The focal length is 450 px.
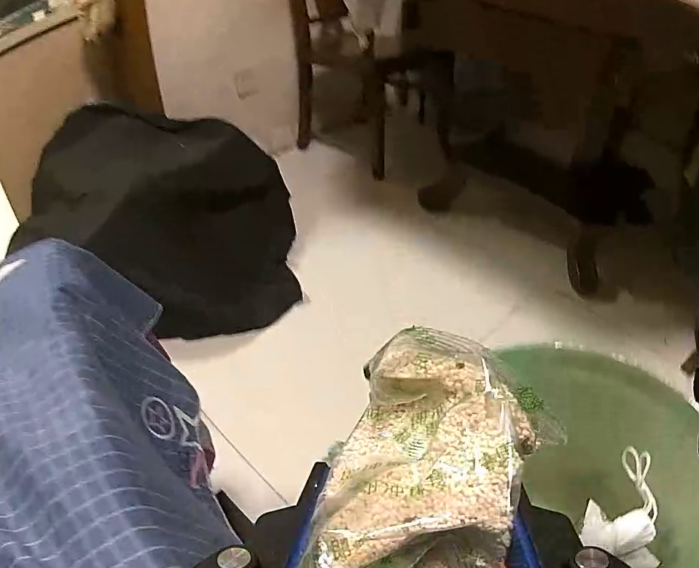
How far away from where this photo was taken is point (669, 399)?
0.231m

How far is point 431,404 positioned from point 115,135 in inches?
51.93

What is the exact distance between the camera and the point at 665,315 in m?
0.917

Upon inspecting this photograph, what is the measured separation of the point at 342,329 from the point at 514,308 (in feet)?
1.290

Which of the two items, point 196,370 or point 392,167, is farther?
point 392,167

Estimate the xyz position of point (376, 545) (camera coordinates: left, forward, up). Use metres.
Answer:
(-0.004, 0.080, -0.053)

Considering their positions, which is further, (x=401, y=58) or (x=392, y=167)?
(x=392, y=167)

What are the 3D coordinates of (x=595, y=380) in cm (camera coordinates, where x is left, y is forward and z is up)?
(-16.5, 26.4, -6.2)

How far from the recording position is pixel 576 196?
0.974 metres

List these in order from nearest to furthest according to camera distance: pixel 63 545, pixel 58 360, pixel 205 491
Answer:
pixel 63 545, pixel 58 360, pixel 205 491

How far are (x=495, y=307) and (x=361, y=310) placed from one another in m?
0.303

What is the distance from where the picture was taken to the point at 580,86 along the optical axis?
0.631 metres

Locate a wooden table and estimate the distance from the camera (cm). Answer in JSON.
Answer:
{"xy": [598, 43], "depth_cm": 56.3}

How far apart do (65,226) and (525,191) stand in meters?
1.117

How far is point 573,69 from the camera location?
0.623 metres

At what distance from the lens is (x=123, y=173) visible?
0.983 meters

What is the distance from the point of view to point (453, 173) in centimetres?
120.1

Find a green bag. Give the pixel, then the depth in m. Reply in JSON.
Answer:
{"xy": [634, 401], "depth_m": 0.250}

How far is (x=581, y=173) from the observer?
1.014 metres
